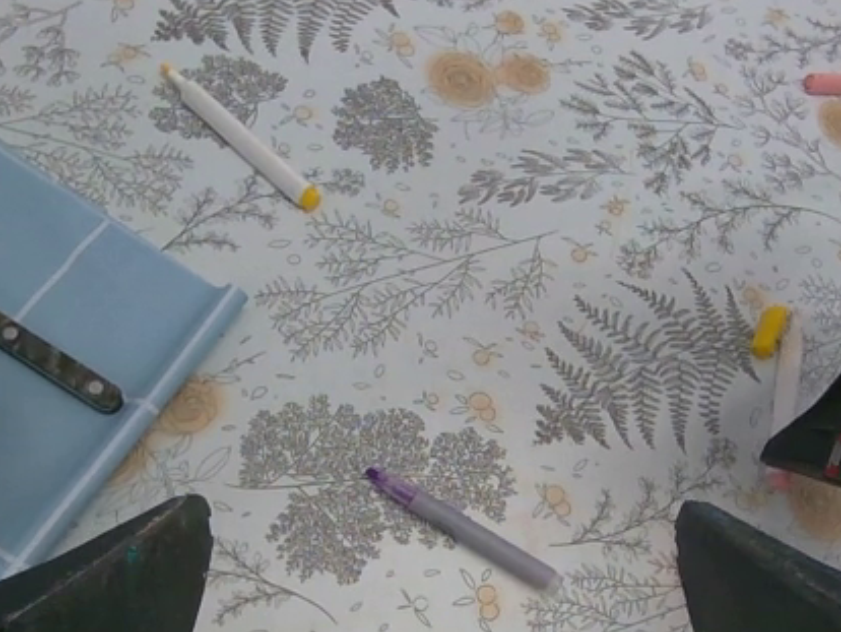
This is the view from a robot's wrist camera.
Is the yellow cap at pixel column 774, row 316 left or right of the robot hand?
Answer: right
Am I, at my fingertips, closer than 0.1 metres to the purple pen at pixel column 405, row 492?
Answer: No.
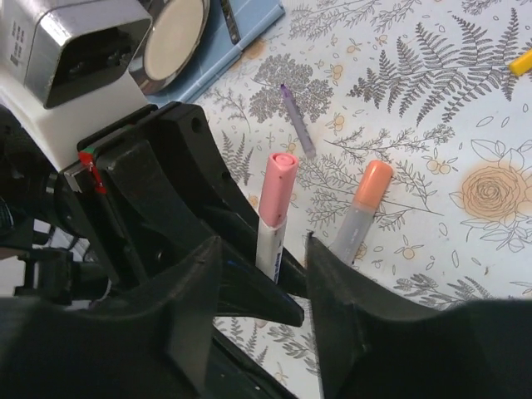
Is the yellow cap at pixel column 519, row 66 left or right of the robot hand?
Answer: right
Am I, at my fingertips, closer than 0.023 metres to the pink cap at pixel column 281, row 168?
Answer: No.
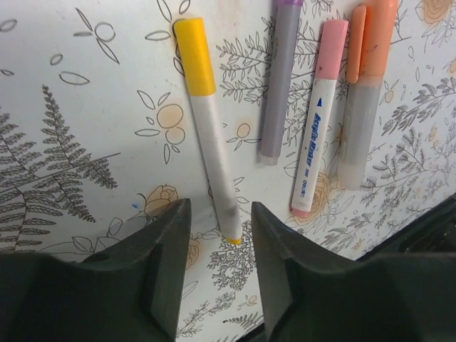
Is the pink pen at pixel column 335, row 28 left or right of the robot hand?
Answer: right
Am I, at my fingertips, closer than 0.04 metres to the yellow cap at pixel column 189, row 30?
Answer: No.
